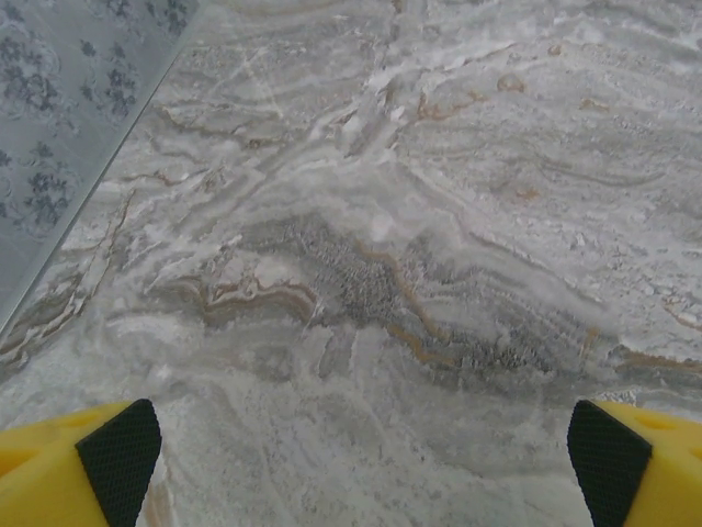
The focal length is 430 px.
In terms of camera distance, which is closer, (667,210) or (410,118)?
(667,210)

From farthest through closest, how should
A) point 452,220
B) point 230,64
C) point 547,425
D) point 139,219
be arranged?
point 230,64
point 139,219
point 452,220
point 547,425

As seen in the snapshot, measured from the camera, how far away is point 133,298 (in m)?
0.211

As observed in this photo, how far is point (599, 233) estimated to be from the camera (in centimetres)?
17.4

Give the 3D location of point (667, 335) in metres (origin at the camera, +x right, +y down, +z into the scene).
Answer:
(0.109, 0.025, 0.149)

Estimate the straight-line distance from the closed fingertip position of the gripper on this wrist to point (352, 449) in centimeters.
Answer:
6.7

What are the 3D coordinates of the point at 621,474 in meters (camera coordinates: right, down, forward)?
(0.047, 0.037, 0.075)

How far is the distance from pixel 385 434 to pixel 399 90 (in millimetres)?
185

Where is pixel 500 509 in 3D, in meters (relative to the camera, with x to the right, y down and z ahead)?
(0.045, 0.077, 0.134)

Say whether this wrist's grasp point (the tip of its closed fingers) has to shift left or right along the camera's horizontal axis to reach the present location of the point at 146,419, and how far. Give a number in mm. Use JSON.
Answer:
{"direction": "left", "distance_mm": 45}

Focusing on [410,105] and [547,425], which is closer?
[547,425]

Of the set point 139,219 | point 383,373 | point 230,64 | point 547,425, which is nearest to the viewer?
point 547,425

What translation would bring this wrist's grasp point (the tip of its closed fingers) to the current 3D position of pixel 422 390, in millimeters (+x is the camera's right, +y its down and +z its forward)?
(23, 11, 65)

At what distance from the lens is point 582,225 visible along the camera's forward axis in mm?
177

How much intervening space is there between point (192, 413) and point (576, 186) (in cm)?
18.9

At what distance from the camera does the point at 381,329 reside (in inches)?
6.83

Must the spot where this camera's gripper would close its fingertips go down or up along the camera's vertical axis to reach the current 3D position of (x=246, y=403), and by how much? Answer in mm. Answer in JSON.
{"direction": "down", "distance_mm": 20}

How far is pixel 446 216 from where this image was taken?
0.194 metres

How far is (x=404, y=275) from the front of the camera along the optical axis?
0.184 m

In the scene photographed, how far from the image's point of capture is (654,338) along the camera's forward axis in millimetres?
149

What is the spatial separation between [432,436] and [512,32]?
0.229 metres

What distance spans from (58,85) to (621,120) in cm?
36.3

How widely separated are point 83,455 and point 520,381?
0.433 ft

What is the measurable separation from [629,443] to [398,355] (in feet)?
0.323

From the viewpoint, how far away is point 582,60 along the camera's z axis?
0.738ft

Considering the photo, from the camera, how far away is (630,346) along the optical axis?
0.149 m

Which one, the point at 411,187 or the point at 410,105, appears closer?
the point at 411,187
